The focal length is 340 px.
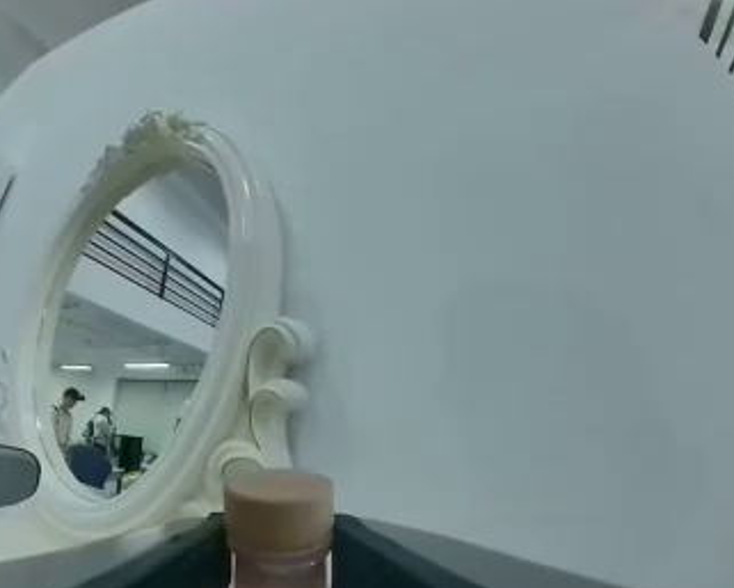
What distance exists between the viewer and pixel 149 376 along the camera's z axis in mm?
395

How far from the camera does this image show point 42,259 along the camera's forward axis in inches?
19.12

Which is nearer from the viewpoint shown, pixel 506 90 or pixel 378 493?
pixel 378 493

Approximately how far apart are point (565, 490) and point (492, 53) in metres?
0.562

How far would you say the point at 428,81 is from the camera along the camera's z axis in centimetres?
47.9

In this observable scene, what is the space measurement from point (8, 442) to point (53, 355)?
0.584ft

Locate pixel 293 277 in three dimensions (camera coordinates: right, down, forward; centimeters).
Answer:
(-8.3, -1.9, 39.3)

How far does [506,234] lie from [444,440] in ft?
0.710

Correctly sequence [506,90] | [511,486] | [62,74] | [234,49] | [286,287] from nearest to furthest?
[511,486]
[286,287]
[506,90]
[234,49]
[62,74]

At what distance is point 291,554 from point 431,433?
245 mm

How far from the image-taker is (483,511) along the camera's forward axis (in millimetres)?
269

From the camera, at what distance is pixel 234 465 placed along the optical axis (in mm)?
277

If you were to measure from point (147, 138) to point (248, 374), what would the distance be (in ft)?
1.600

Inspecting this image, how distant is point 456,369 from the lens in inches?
12.75

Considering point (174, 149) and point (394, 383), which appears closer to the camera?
point (394, 383)

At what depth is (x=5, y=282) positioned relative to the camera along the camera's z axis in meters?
0.567

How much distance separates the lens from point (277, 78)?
55.4cm

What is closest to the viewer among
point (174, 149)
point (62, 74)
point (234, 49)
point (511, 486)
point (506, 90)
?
point (511, 486)

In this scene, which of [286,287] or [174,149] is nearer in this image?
[286,287]

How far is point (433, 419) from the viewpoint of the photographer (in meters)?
0.309

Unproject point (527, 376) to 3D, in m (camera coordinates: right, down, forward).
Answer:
(0.148, 0.071, 0.310)

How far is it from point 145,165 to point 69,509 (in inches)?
22.88

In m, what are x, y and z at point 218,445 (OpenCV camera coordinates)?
(-0.140, 0.146, 0.292)
